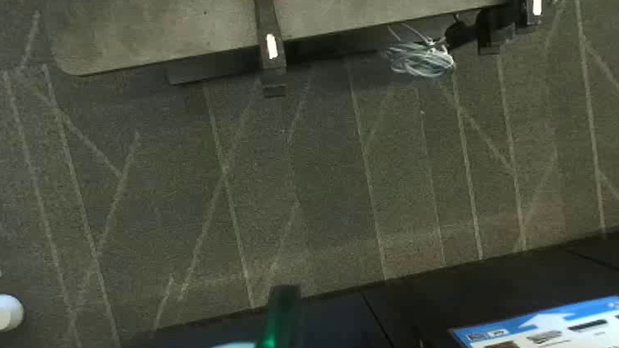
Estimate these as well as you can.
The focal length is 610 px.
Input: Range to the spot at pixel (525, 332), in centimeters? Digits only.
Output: 86.6
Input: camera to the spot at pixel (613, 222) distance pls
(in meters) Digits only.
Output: 1.378
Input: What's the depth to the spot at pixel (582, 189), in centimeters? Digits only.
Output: 136.7
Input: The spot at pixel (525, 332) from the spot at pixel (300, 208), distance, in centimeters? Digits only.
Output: 60.4
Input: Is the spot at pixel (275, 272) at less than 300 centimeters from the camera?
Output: yes
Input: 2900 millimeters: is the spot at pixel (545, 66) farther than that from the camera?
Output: no
